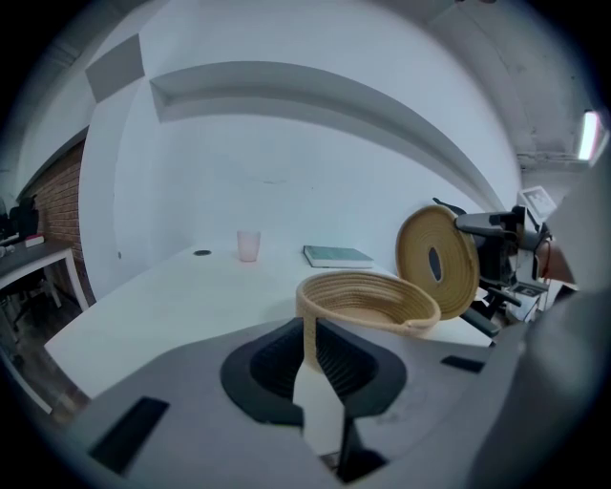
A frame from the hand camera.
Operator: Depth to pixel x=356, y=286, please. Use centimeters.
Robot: That's 24.1 cm.
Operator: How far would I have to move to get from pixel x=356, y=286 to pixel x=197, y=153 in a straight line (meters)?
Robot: Approximately 0.739 m.
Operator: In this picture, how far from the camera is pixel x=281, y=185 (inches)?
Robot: Close to 22.0 in.
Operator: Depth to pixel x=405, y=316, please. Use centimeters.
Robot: Roughly 21.0 cm.
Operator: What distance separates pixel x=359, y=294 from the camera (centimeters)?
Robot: It's roughly 24.5 cm from the lens.
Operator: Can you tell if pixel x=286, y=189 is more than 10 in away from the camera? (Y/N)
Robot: Y
